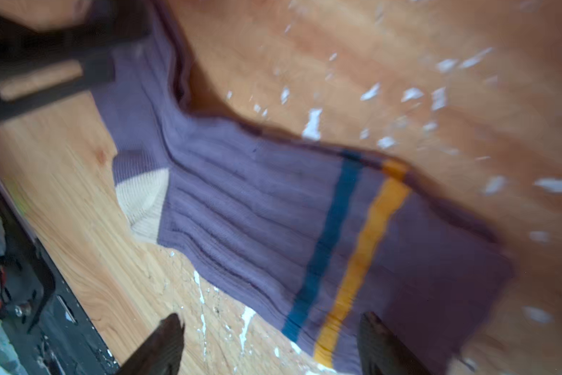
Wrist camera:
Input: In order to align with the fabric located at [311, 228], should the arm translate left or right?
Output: Right.
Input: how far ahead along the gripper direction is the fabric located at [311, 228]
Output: 1.5 inches.
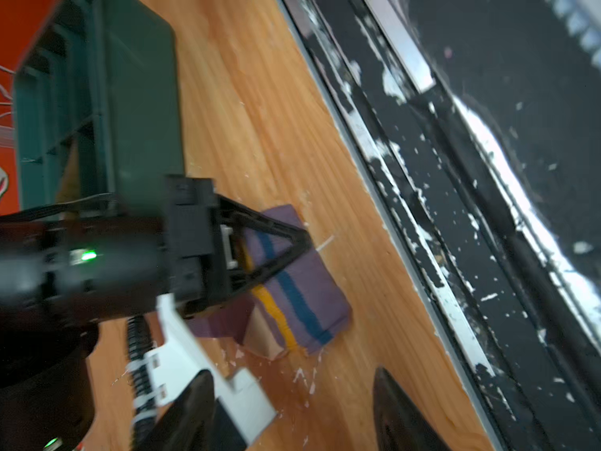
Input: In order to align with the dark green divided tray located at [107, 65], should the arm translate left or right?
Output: Left.
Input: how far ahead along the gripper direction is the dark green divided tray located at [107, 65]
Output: 8.5 inches.
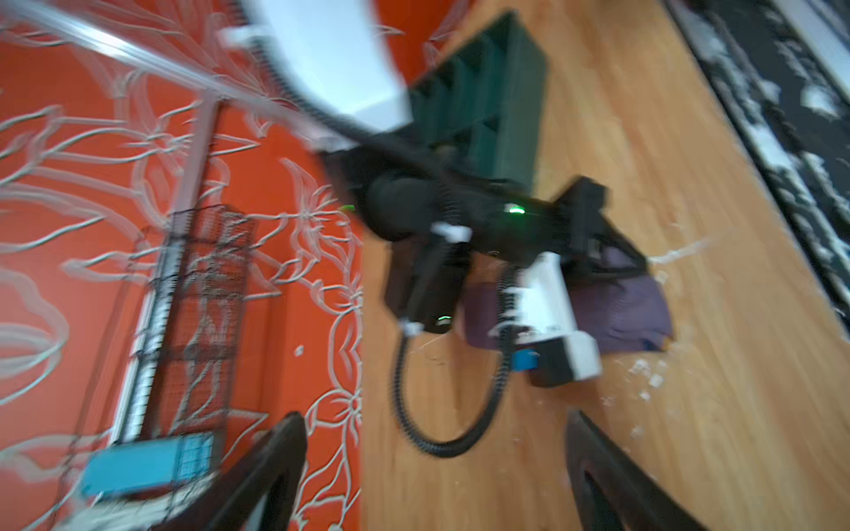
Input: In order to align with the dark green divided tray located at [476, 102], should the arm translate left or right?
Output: Right.
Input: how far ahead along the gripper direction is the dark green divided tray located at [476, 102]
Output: 15.9 inches.
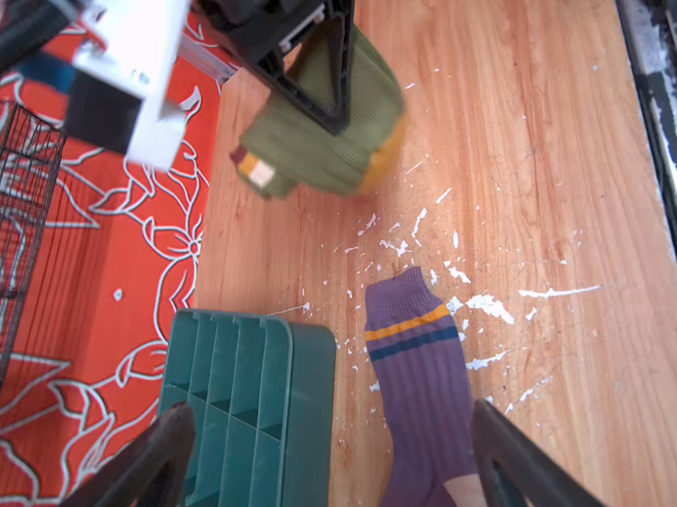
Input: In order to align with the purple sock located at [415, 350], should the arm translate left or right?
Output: Right.
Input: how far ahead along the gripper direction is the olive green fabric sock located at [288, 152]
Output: 5.3 inches.
